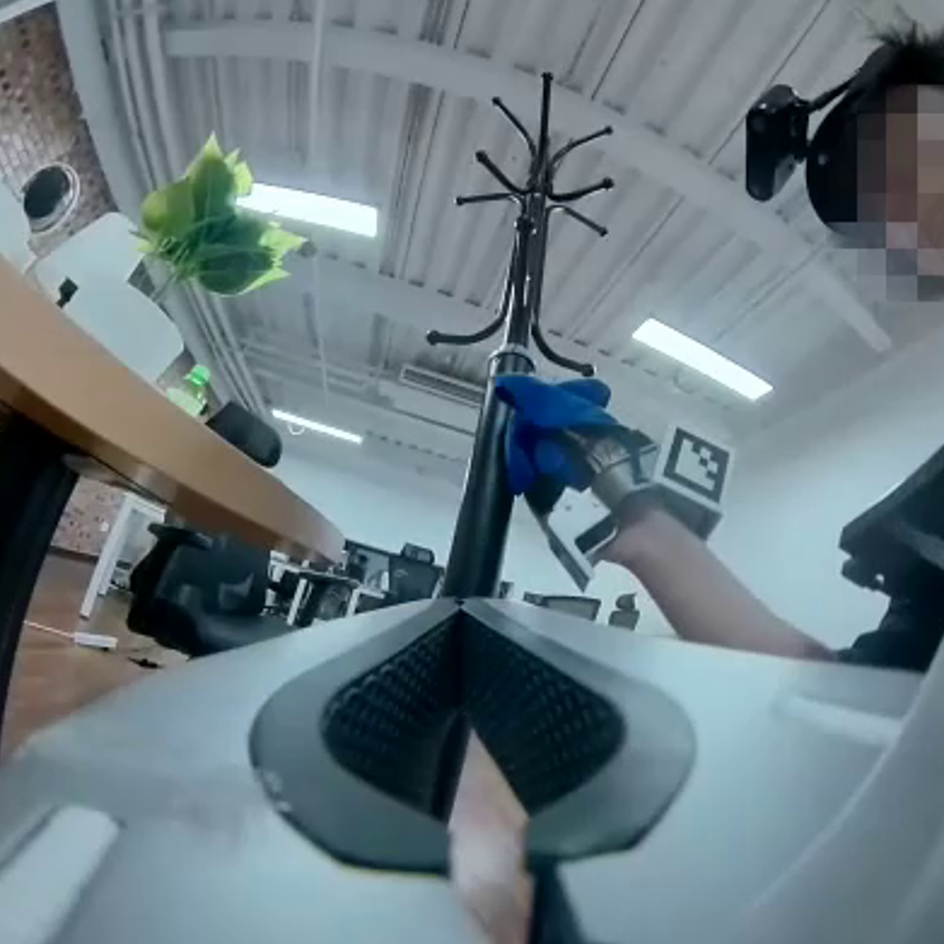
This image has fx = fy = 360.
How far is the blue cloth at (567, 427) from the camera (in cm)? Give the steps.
Real span ≈ 9.3 cm
Opposite edges: (509, 435), (616, 421)
Span in pixels = sqrt((616 - 509)^2 + (435 - 421)^2) = 108 px
Depth = focal length * real span / span in pixels = 360 * 9.3 / 108 = 31.0 cm
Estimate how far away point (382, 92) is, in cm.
165.9
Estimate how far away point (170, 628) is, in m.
0.66
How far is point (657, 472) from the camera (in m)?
0.26
